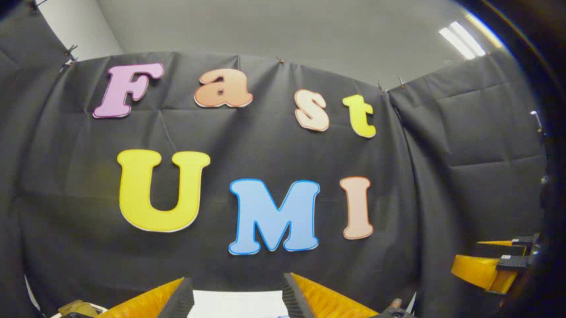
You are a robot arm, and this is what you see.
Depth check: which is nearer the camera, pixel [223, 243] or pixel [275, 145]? pixel [223, 243]
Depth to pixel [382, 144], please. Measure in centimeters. 113.6cm
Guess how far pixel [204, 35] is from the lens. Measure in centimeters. 188.6cm
